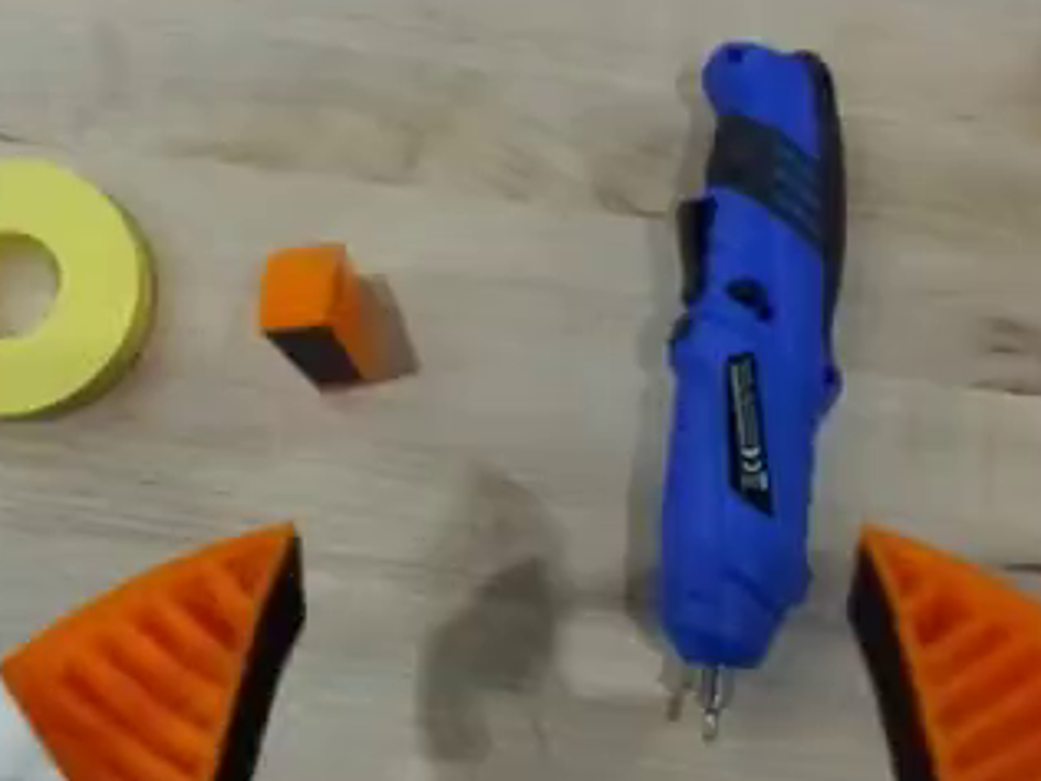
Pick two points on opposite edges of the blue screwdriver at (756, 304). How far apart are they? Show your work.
Real size ~ 20.3 cm
Edge pixels: (740, 668), (768, 49)
Size in pixels = sqrt((768 - 740)**2 + (668 - 49)**2) = 620 px
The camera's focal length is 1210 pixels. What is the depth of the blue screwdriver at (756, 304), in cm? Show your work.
Distance = focal length * real size / size in pixels = 1210 * 20.3 / 620 = 39.6 cm
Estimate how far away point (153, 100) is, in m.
0.432
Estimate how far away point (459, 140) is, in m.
0.432
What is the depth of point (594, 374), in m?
0.422
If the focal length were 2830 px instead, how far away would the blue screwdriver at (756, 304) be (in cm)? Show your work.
Distance = focal length * real size / size in pixels = 2830 * 20.3 / 620 = 92.7 cm
